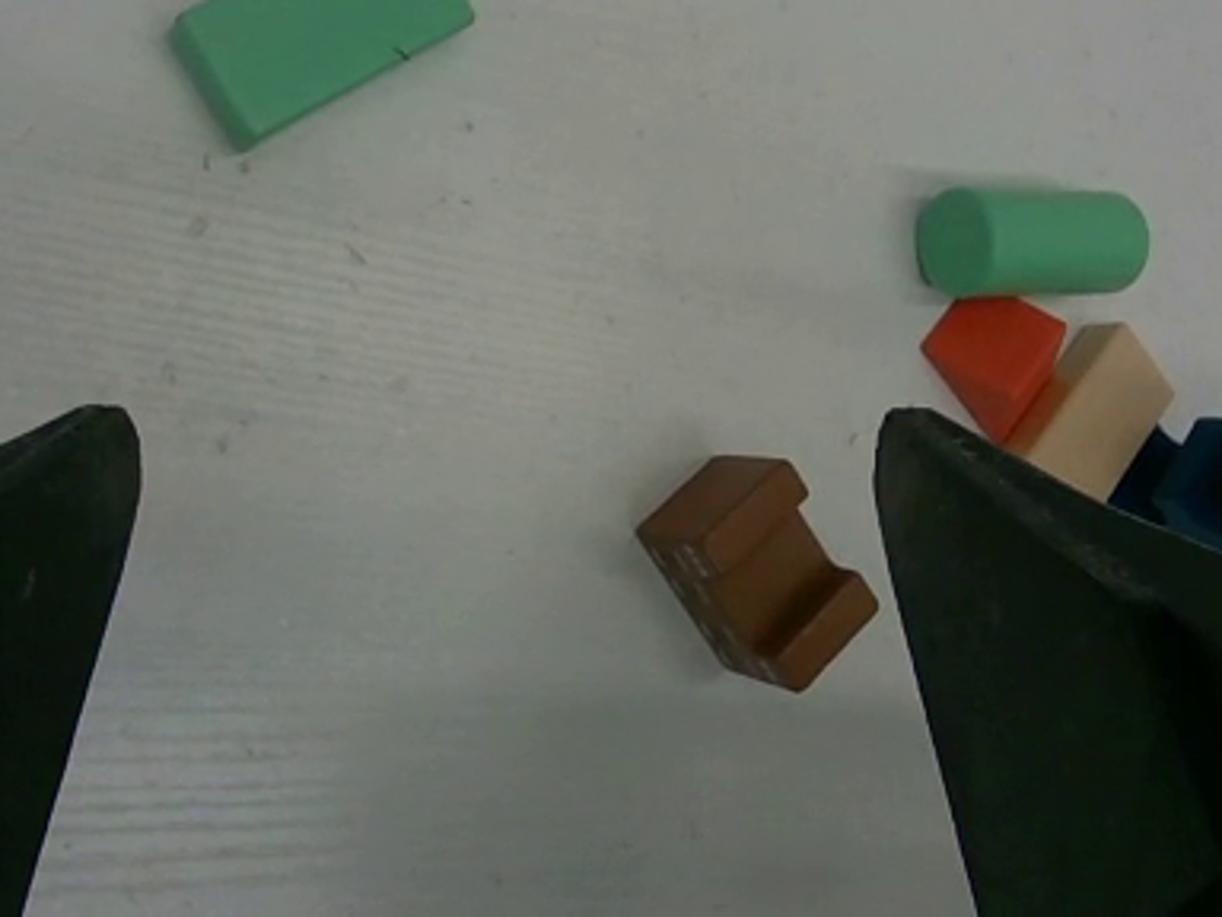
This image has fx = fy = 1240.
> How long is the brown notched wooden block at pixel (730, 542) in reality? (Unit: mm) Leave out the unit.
51
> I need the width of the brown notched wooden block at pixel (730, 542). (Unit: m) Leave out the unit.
0.033
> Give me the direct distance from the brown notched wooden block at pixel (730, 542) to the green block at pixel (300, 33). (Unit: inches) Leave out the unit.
5.7
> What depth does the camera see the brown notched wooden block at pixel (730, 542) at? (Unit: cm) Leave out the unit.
27.6
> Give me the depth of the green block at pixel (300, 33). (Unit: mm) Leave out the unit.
257
